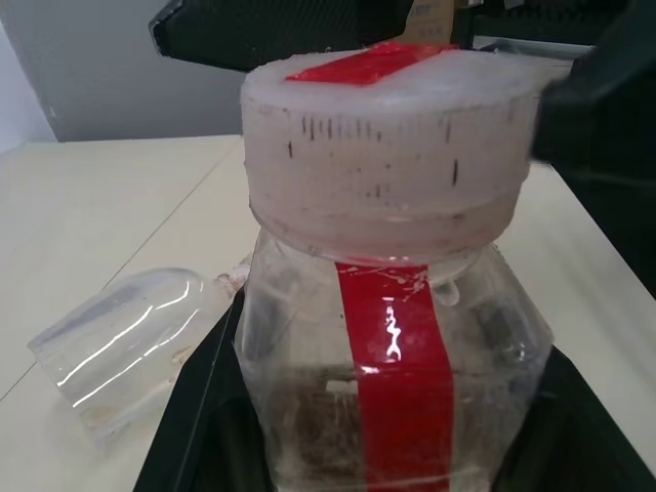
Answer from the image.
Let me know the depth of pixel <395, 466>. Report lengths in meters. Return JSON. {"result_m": 0.058}
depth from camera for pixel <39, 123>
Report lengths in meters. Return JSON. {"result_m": 0.710}
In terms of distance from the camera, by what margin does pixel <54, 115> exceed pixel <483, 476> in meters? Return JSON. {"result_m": 0.632}
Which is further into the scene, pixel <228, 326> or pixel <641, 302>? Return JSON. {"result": "pixel <641, 302>"}
